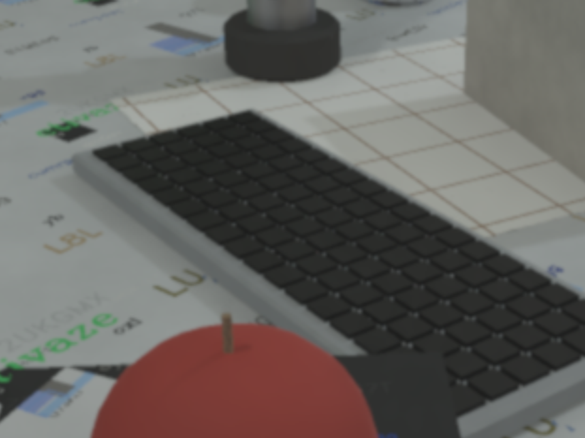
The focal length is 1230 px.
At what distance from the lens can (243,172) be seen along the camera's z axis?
727 millimetres

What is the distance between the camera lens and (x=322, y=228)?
0.66 meters

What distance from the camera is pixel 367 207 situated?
67.9cm

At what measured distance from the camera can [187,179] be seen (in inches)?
28.25

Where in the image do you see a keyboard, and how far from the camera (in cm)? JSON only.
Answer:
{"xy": [369, 267], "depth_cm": 61.8}

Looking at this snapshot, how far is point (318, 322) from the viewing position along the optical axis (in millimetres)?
578

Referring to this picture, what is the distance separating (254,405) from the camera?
288 millimetres

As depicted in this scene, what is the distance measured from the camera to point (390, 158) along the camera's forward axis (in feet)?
2.56
